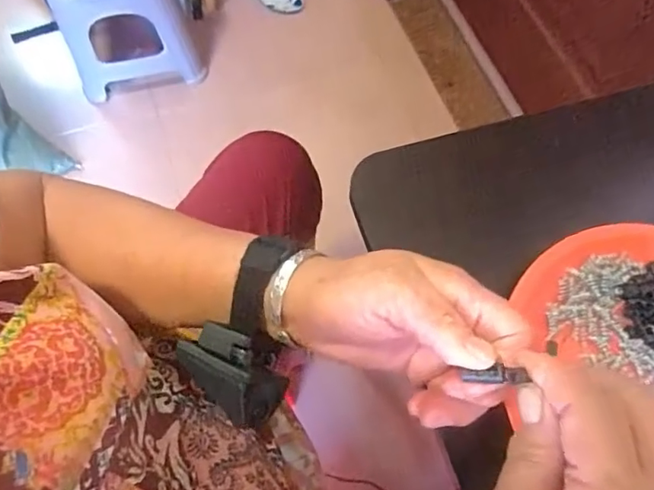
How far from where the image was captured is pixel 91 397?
232mm

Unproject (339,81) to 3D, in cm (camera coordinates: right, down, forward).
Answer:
(3.3, -42.1, 131.2)

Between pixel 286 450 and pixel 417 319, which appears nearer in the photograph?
pixel 417 319

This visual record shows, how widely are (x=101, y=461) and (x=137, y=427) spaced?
2.7 cm

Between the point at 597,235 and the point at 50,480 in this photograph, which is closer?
the point at 50,480

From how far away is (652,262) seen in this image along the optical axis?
1.096 feet

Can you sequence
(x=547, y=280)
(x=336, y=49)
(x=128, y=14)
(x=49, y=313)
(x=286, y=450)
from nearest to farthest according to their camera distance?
(x=49, y=313), (x=547, y=280), (x=286, y=450), (x=128, y=14), (x=336, y=49)

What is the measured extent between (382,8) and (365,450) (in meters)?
1.073

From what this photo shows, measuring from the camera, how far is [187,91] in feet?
4.510

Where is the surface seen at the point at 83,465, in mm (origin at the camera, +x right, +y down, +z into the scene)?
(-102, 92, 213)

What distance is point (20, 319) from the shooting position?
23.1 cm

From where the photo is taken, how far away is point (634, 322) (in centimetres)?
32.8

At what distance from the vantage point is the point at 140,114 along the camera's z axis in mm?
1429

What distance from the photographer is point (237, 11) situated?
1499 mm

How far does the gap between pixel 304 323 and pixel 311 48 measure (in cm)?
126.4

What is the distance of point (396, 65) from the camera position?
4.097ft

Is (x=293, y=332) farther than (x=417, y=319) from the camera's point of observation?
Yes

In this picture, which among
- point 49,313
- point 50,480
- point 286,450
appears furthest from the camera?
point 286,450

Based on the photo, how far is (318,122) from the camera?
1.366 metres

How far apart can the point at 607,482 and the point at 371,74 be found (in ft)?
3.976

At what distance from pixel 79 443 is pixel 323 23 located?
1.380 m

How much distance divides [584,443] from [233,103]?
54.26 inches

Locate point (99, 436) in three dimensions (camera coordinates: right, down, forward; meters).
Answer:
(-0.100, 0.084, 0.225)
